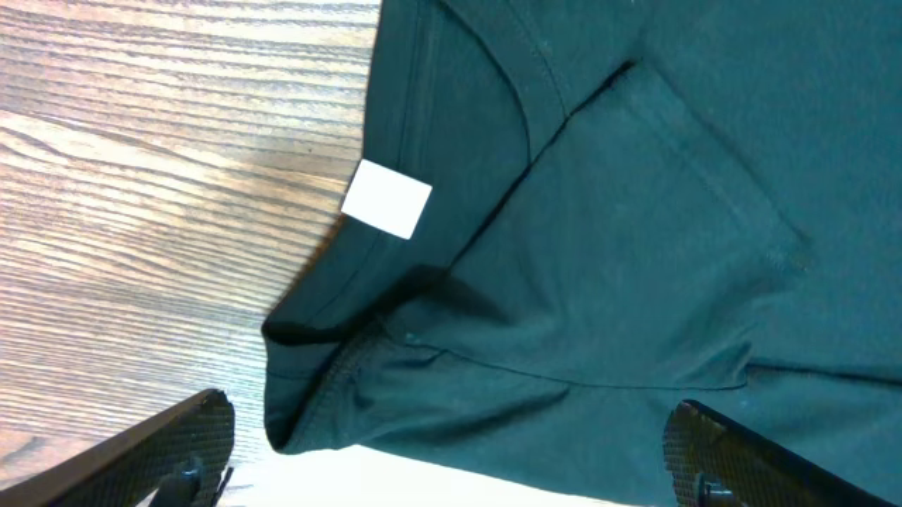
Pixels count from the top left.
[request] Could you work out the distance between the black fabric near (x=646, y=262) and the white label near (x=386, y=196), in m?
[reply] ~0.137 m.
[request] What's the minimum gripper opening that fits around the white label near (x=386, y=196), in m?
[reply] ~0.035 m.
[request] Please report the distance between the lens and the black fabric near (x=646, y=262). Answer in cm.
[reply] ~23.8 cm.
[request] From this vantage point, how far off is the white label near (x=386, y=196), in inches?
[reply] ~8.5 in.
